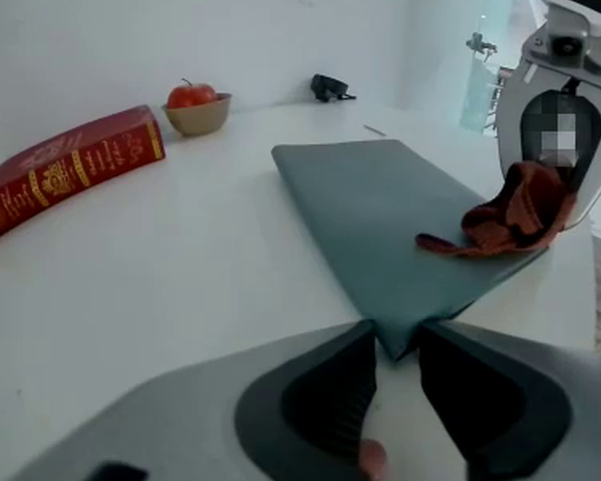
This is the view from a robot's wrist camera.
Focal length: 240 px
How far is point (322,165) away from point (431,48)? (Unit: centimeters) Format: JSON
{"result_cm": 84.2}
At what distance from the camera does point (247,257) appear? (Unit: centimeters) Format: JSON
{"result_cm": 16.7}
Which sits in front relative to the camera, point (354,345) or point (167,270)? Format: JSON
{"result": "point (354,345)"}
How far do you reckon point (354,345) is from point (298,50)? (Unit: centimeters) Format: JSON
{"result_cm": 59.7}
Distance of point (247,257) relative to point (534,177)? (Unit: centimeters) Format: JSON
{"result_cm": 18.7}
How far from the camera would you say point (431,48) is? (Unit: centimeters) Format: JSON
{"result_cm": 60.6}
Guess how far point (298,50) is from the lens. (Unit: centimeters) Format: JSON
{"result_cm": 46.2}
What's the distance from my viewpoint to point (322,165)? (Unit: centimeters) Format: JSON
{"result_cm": 20.4}
